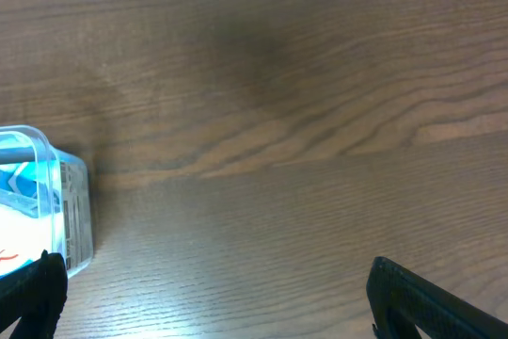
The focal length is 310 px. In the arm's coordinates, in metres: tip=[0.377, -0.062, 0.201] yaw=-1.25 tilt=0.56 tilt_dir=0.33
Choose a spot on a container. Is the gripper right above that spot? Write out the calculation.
Container: at (3, 156)
Spot straight below the gripper: (218, 231)
Gap right in the image ≈ -0.192 m
Gap up in the image ≈ 0.066 m
Image right, in the arm's axes = (cos(yaw), sin(yaw)) = (cos(-1.25), sin(-1.25)) = (0.315, -0.949)
Image up, in the arm's axes = (-sin(yaw), cos(yaw)) = (0.949, 0.315)
Move = gap right × image right + gap up × image up = -0.192 × (0.315, -0.949) + 0.066 × (0.949, 0.315) = (0.002, 0.203) m
Target = tip + move = (0.377, -0.062) + (0.002, 0.203) = (0.379, 0.141) m
Length of the move = √(0.002² + 0.203²) = 0.203 m
Lined up (within 0.02 m)? 0.203 ≥ 0.02, so no
